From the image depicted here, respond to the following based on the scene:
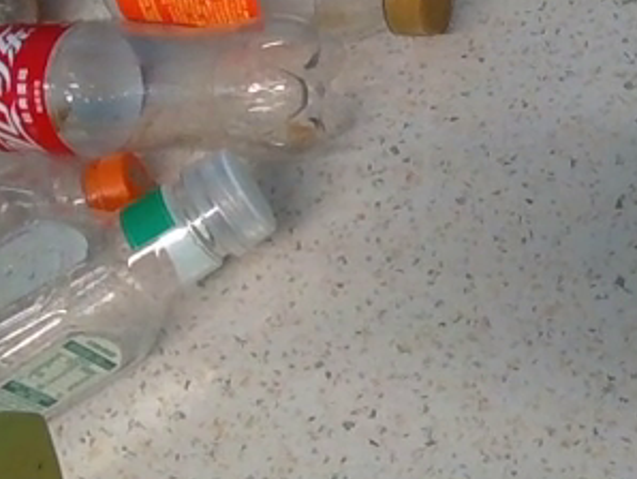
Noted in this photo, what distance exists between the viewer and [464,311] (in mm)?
310

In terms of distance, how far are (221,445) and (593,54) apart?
8.35 inches

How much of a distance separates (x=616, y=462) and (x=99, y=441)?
0.198 metres

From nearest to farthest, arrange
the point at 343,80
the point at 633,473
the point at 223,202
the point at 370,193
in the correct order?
the point at 633,473 → the point at 223,202 → the point at 370,193 → the point at 343,80

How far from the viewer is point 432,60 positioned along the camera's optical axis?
1.195ft

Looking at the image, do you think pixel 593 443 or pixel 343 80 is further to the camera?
pixel 343 80

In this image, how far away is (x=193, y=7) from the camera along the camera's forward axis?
374 millimetres

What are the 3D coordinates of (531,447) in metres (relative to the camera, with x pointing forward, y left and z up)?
(0.280, -0.071, -0.069)

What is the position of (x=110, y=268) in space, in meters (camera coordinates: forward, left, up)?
(0.327, 0.075, -0.009)

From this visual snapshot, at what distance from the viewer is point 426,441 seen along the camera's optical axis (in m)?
0.297

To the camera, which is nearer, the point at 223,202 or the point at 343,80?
the point at 223,202

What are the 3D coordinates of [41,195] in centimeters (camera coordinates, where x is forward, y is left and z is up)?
(37.1, 11.4, 2.0)

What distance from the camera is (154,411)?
34.8 cm

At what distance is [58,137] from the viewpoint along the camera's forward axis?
0.379m

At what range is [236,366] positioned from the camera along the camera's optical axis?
34.1 centimetres

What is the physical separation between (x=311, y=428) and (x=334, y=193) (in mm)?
96

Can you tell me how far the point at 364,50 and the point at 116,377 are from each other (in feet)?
0.570

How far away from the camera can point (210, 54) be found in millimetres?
351

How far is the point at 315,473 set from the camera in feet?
1.016

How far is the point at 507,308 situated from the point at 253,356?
102 millimetres

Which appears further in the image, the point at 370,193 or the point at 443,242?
the point at 370,193

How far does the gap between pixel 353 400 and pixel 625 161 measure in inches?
5.32

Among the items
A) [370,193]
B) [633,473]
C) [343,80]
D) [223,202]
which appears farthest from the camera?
[343,80]
